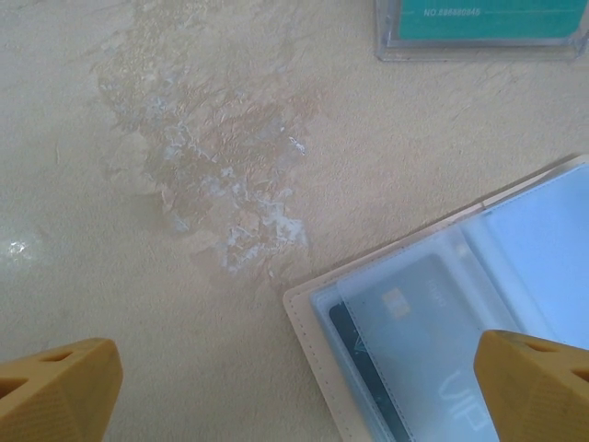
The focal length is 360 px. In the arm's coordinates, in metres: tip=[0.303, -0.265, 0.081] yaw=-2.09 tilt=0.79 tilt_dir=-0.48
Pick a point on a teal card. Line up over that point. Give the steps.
Teal card: pixel (426, 18)
Where the gripper would land: (298, 346)
Error right in the image ~ 0.066 m
Error up in the image ~ 0.158 m
Image right, in the arm's axes = (cos(yaw), sin(yaw)) = (cos(-2.09), sin(-2.09)) = (-0.496, -0.868)
Image up, in the arm's axes = (-sin(yaw), cos(yaw)) = (0.868, -0.496)
Move = error right * image right + error up * image up = 0.066 * (-0.496, -0.868) + 0.158 * (0.868, -0.496) = (0.104, -0.136) m
New position = tip + move = (0.303, -0.265) + (0.104, -0.136) = (0.407, -0.401) m
Distance to move = sqrt(0.104**2 + (-0.136)**2) = 0.171 m
Lined up before moving (within 0.02 m)? 0.171 >= 0.02, so no
